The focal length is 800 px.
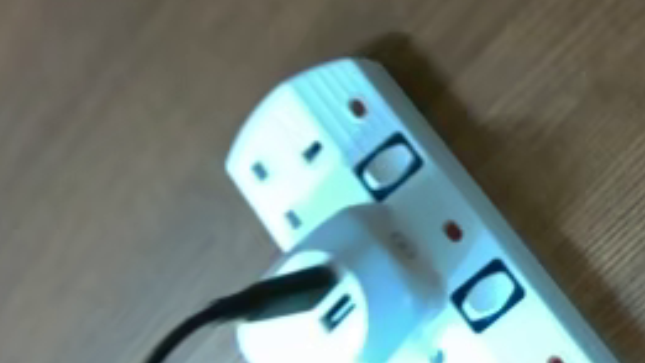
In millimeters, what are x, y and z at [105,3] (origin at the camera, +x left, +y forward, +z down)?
(93, 384, -78)

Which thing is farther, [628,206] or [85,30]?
[85,30]

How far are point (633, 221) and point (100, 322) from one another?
0.261 m

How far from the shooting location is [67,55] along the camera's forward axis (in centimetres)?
40.2

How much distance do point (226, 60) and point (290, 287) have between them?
13.8 cm

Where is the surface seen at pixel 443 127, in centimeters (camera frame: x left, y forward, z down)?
(-4.3, 27.8, -1.9)

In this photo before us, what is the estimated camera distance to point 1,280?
17.58 inches

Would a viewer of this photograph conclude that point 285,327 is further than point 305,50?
No

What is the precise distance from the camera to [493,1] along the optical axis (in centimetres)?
26.3

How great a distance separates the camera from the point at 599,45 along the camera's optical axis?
9.49 inches

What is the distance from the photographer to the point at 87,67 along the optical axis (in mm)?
394

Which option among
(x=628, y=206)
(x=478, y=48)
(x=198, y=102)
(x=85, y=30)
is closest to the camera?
(x=628, y=206)

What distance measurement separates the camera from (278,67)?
0.323m

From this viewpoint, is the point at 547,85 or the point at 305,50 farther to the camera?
the point at 305,50

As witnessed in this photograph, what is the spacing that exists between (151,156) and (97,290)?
74 mm

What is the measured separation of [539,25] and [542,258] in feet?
0.250

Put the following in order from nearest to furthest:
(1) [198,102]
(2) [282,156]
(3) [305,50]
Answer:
(2) [282,156] < (3) [305,50] < (1) [198,102]

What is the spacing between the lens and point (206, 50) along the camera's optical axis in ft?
1.137

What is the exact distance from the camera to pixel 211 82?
1.135 feet

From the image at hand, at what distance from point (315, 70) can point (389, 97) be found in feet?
0.092

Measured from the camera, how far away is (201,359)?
0.360 meters

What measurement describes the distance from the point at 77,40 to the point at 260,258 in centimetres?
14.1

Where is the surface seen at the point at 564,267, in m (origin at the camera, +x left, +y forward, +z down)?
(-0.079, 0.253, 0.028)
